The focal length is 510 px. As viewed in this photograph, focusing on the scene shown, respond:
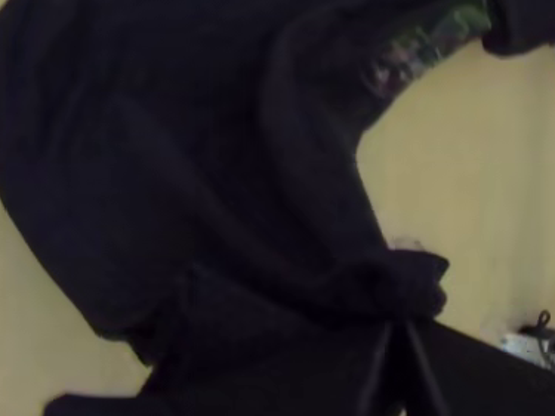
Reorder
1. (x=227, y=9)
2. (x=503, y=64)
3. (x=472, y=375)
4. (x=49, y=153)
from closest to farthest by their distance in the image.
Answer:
(x=472, y=375), (x=49, y=153), (x=227, y=9), (x=503, y=64)

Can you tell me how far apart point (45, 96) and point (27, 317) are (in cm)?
14.2

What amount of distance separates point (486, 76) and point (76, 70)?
1.467 feet

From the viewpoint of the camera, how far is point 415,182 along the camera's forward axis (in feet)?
1.61

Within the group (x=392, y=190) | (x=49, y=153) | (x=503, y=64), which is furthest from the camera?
(x=503, y=64)

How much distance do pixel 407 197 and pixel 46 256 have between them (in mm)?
333

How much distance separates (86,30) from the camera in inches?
12.40

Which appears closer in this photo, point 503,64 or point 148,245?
point 148,245

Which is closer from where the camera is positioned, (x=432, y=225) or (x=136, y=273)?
(x=136, y=273)

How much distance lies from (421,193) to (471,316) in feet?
0.56

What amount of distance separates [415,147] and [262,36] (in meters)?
0.20

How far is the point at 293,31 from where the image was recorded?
1.235ft

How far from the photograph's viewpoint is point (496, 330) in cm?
58.0

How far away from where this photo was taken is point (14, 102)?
29.2 centimetres

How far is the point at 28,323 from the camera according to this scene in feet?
1.02

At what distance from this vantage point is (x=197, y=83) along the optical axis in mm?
357

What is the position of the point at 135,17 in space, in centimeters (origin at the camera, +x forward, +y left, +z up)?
(33.1, 10.5, 13.0)

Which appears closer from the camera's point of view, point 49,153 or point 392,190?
point 49,153

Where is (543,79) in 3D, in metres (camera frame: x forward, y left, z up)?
(0.615, -0.359, 0.179)

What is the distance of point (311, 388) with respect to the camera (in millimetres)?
62

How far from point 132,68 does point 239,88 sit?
0.08 metres

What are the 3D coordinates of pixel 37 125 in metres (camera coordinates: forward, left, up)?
(0.301, 0.157, 0.050)

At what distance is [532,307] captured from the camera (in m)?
0.62
